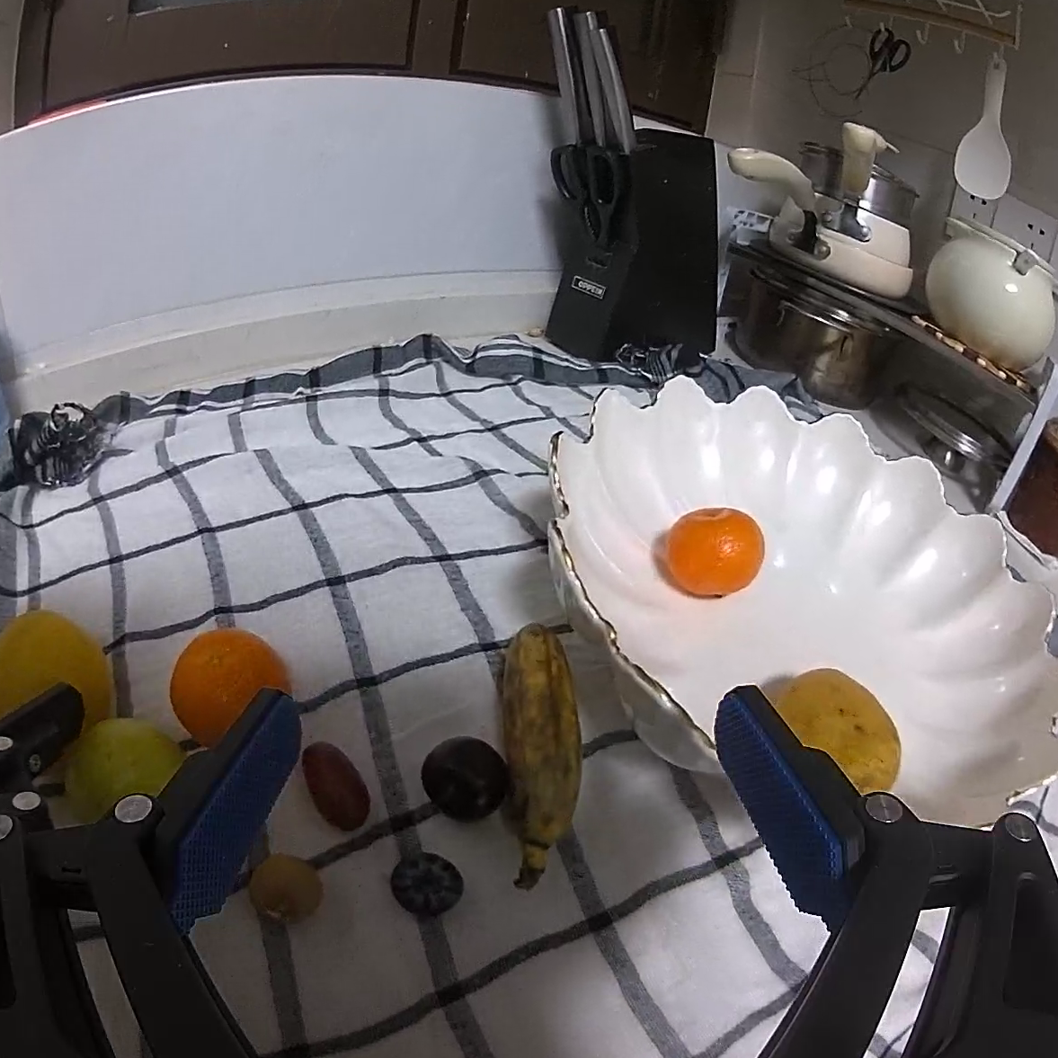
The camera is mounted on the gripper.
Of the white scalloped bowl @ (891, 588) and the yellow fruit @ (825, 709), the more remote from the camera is the white scalloped bowl.
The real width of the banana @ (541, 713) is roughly 2.4cm.
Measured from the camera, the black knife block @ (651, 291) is 44.7cm away.
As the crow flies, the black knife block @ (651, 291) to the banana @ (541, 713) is 40.2cm.
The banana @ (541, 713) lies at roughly 17.7cm from the camera.
